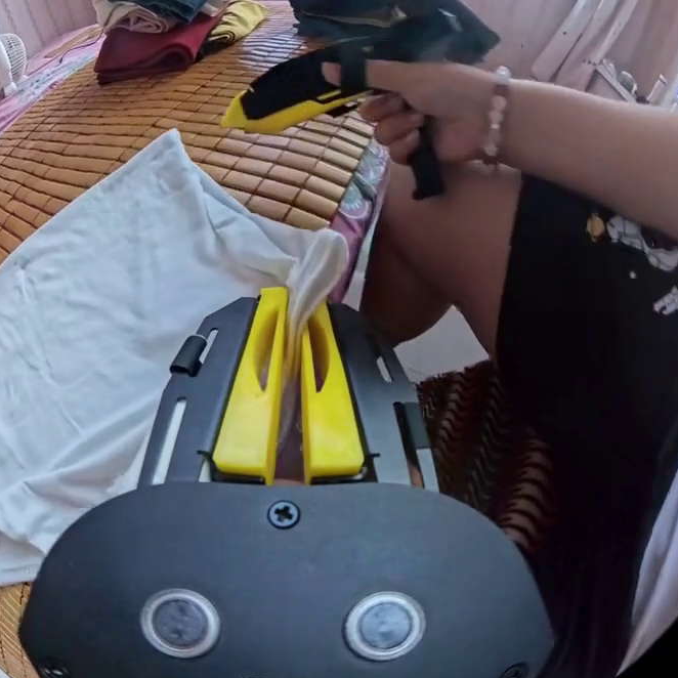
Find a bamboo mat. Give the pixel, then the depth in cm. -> (108, 135), 28.4 centimeters
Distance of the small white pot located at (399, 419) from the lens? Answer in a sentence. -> I don't see a small white pot.
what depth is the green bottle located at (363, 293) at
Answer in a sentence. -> No green bottle in view, so I can't say.
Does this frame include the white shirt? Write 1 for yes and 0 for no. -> 1
